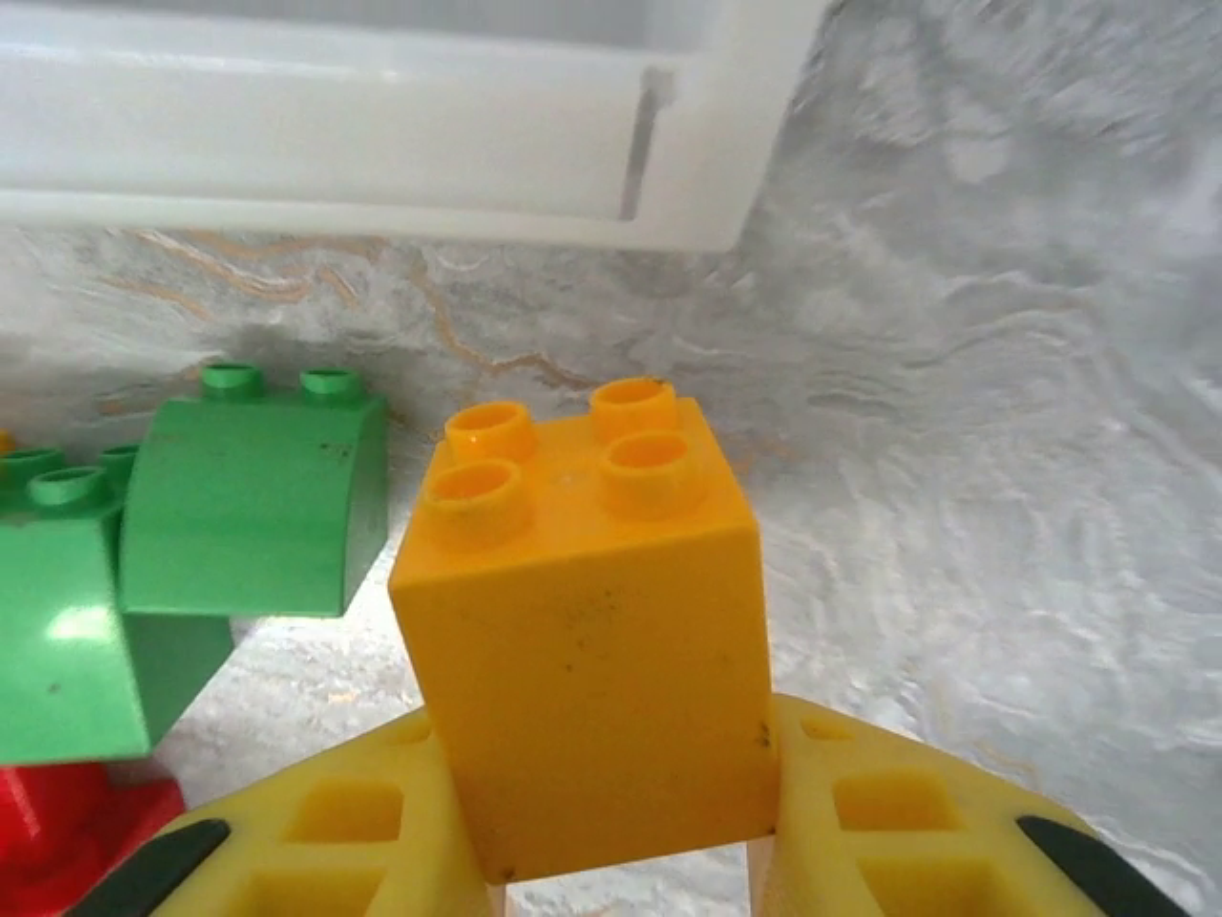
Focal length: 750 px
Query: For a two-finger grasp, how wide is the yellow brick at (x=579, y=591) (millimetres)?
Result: 30 mm
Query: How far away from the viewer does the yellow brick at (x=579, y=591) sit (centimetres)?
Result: 6.1 cm
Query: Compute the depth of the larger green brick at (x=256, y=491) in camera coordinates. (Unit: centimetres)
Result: 10.8 cm
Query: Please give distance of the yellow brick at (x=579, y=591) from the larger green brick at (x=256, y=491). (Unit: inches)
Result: 2.7 in
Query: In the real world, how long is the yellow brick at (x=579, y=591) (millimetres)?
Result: 47 mm
